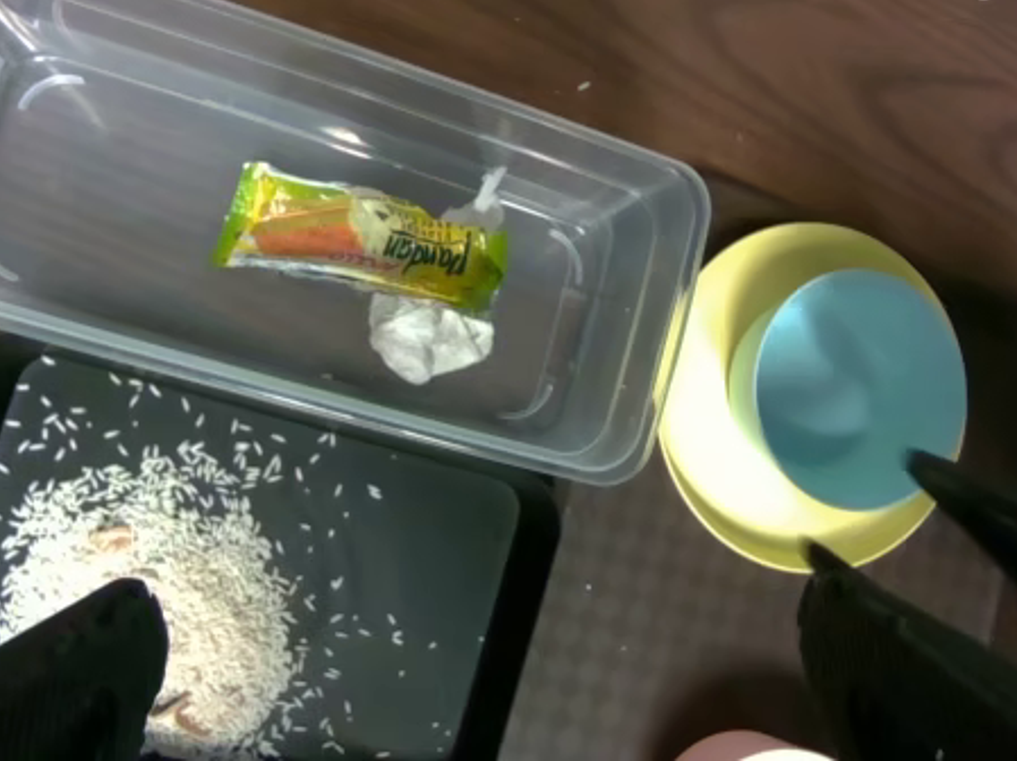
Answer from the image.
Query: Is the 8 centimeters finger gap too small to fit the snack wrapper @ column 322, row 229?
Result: No.
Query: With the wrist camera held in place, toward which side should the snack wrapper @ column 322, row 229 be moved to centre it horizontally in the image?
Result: Right.
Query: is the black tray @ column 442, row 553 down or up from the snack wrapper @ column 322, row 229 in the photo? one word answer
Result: Down.
